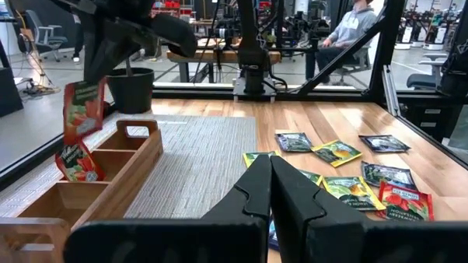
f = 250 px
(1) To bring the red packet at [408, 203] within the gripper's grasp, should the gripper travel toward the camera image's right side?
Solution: yes
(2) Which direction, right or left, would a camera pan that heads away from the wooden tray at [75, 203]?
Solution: right
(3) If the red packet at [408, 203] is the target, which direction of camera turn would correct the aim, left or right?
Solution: right
